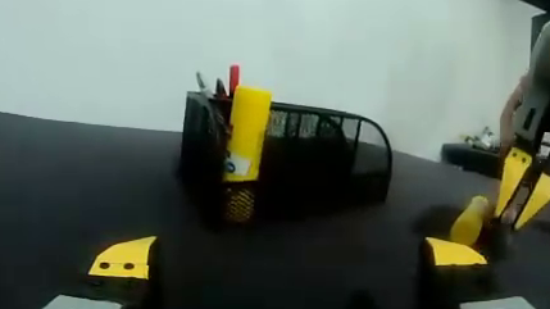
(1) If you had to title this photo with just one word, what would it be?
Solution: Organizer
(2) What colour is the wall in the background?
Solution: The wall is a pale, whitish grey.
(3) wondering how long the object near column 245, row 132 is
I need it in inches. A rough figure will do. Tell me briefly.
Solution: It measures roughly 3in.
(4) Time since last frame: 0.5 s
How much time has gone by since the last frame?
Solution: It has been 0.5 s since the last frame.
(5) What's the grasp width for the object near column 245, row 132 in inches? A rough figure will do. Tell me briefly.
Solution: The object near column 245, row 132: about 1in.
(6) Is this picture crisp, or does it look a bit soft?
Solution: It looks rather soft and blurry, with little fine detail.
